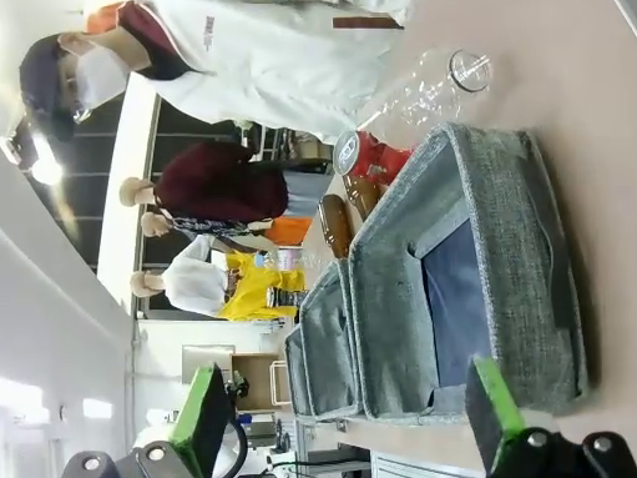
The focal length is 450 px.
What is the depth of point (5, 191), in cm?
243.9
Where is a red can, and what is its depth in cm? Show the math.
Position in the image: (362, 155)
Edge pixels: (360, 176), (377, 140)
Size in the image = √((377 - 360)² + (176 - 140)²) = 40 px
Real size ≈ 4.4 cm
Distance from the camera = focal length × real size / size in the image = 450 × 4.4 / 40 = 49.5 cm
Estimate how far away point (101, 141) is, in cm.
471.9
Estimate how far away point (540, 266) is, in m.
0.29
